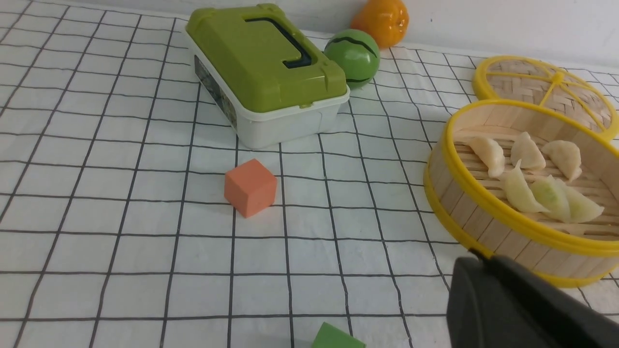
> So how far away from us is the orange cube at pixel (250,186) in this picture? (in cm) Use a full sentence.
In this image, the depth of the orange cube at pixel (250,186) is roughly 40.2 cm.
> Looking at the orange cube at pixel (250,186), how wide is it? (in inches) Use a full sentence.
The real-world width of the orange cube at pixel (250,186) is close to 2.0 in.
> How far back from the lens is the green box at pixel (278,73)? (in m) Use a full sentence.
The green box at pixel (278,73) appears at a camera distance of 0.440 m.
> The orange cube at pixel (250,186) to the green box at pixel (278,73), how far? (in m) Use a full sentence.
The green box at pixel (278,73) lies at a distance from the orange cube at pixel (250,186) of about 0.122 m.
